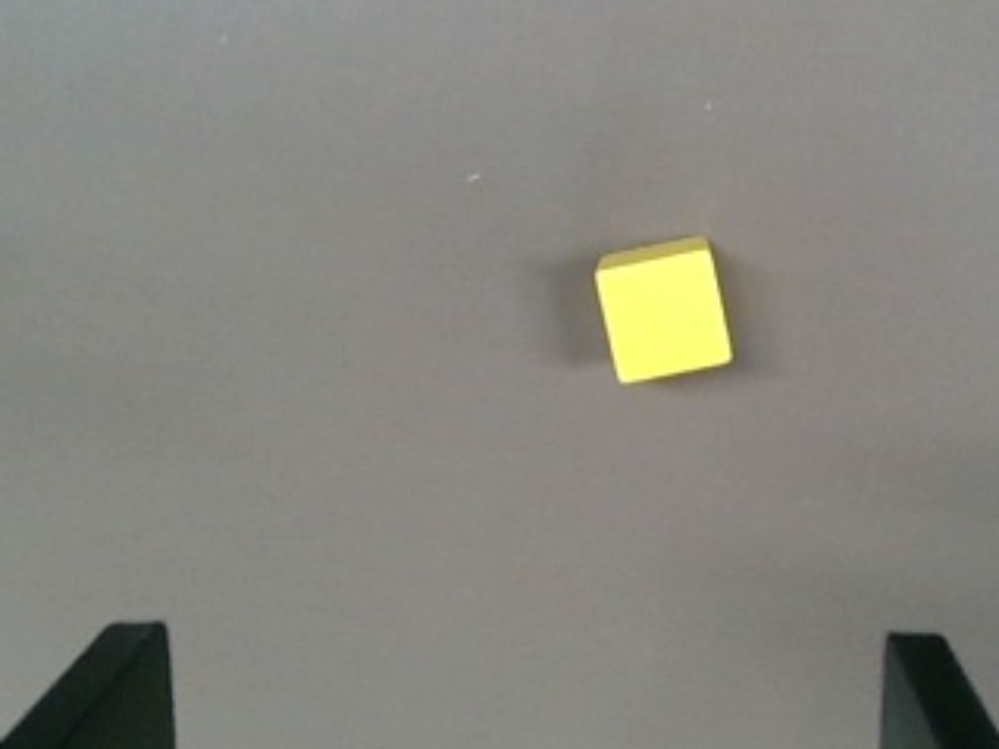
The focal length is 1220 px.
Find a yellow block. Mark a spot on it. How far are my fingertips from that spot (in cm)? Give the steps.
Where the fingertips would meet: at (538, 662), depth: about 16.4 cm
Yellow block: at (662, 296), depth: about 51.1 cm
Ahead = object depth - fingertip depth = 51.1 - 16.4 = 34.7 cm
Right of the fingertips: about 2.9 cm
Down from the fingertips: about -2.8 cm
Straight-line distance = sqrt(ahead^2 + right^2 + down^2) = sqrt(34.7^2 + 2.9^2 + (-2.8)^2) = 34.9 cm
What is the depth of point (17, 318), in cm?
57.3
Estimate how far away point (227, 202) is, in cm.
56.2
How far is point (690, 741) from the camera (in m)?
0.583
